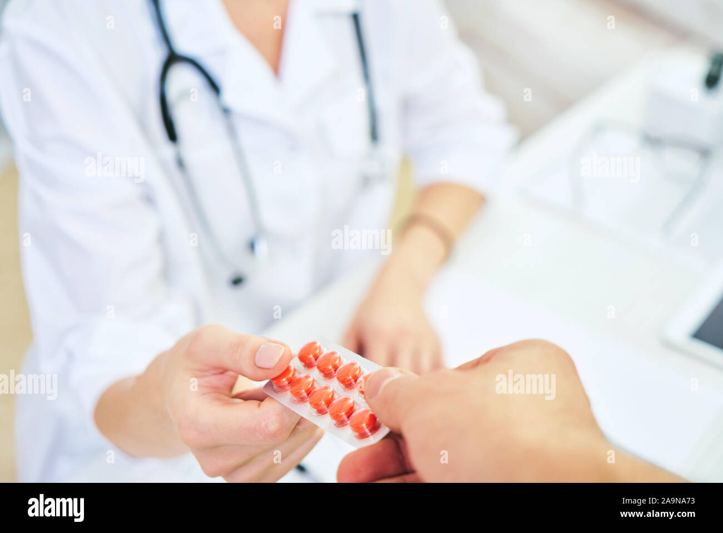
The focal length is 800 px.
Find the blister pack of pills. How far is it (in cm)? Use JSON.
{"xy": [330, 391], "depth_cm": 53.7}
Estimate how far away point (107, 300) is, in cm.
73.8
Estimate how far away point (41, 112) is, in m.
0.71
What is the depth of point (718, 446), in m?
0.67
